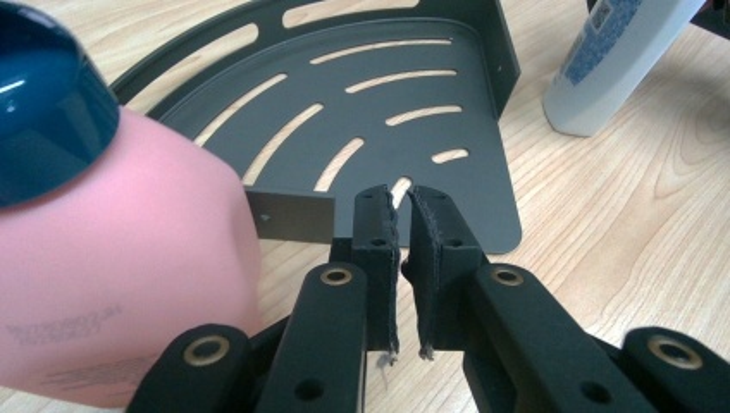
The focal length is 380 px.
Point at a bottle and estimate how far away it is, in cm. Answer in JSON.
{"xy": [632, 30], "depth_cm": 18.9}
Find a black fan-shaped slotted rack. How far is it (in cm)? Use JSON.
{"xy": [384, 83], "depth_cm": 26.5}
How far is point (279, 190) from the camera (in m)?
0.160
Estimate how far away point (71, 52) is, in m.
0.070
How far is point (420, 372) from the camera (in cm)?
16.0
